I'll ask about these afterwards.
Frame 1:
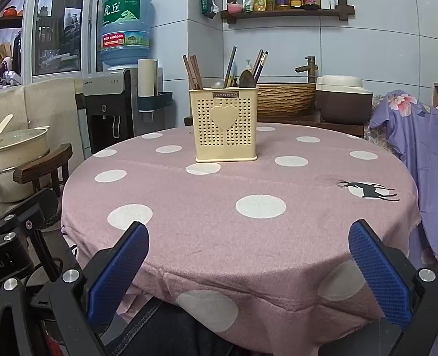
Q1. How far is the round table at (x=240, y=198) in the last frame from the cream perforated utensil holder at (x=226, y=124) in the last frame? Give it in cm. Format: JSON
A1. {"answer_cm": 19.5}

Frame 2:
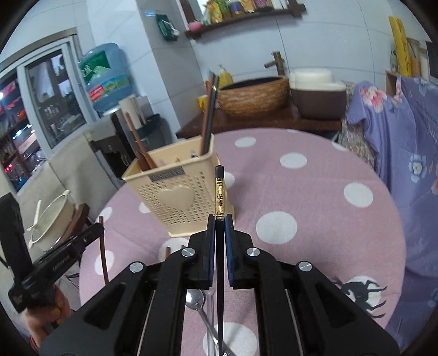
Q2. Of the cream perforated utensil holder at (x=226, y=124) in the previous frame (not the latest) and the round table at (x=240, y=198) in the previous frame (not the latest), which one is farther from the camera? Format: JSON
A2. {"answer": "cream perforated utensil holder"}

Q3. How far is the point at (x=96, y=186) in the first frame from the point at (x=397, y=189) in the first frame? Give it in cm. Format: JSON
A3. {"answer_cm": 55.5}

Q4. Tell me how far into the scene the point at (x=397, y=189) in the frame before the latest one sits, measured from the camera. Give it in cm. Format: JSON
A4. {"answer_cm": 35.6}

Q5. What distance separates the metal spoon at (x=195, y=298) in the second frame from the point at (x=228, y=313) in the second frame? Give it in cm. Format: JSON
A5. {"answer_cm": 5.1}

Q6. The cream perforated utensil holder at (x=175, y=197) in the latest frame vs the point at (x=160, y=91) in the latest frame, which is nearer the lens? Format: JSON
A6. {"answer": "cream perforated utensil holder at (x=175, y=197) in the latest frame"}

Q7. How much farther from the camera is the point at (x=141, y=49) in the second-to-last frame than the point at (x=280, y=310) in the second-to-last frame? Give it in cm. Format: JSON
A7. {"answer_cm": 83.1}

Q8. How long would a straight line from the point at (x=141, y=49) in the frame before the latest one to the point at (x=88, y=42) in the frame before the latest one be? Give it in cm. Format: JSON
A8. {"answer_cm": 37.2}

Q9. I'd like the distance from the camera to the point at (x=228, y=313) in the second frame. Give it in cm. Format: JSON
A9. {"answer_cm": 17.6}

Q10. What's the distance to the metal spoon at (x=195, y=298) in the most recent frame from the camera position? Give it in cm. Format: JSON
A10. {"answer_cm": 19.3}

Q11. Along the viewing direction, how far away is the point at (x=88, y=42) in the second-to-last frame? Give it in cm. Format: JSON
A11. {"answer_cm": 109.9}

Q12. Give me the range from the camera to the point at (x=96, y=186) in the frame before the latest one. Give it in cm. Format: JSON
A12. {"answer_cm": 44.9}

